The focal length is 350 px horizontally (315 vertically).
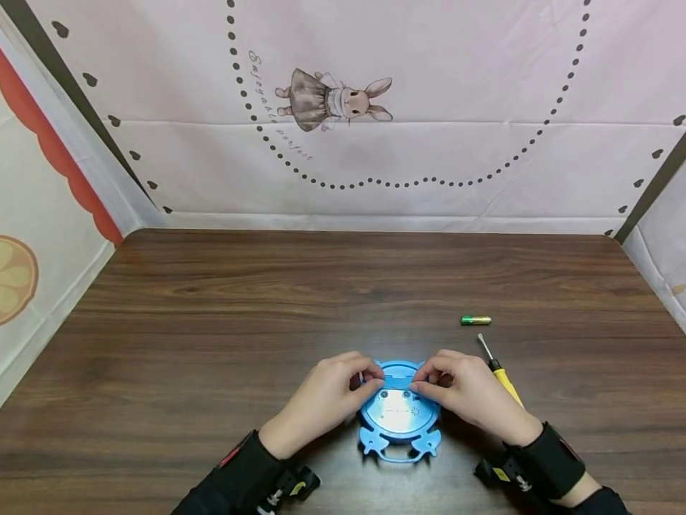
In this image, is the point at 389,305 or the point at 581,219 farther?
the point at 581,219

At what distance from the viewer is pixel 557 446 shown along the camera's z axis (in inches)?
12.94

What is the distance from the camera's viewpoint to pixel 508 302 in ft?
1.865

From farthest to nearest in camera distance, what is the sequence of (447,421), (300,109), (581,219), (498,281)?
(581,219) > (498,281) > (300,109) > (447,421)

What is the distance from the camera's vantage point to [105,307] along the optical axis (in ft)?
2.036

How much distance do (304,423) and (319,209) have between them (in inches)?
16.94

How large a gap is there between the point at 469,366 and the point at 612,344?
29.4 centimetres

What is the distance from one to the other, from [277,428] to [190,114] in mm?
501

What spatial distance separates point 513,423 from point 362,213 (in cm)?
46.6

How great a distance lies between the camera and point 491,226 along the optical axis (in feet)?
2.234

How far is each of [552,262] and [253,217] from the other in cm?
58.9

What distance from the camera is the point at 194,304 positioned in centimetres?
61.1

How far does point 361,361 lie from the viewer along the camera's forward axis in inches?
16.48

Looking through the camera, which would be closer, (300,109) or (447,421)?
(447,421)

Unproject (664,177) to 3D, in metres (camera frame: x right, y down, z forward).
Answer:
(0.580, -0.162, 0.571)

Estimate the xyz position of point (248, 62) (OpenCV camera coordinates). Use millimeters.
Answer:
(-127, -297, 492)

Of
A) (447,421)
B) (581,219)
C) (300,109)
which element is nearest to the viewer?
(447,421)

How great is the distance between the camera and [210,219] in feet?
2.380

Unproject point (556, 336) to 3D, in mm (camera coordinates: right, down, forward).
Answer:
(337, 138, 516)

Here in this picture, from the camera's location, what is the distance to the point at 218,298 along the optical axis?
615 mm

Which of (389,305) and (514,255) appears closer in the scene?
(389,305)

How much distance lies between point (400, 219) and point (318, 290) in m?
0.232

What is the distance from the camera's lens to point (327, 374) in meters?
0.394
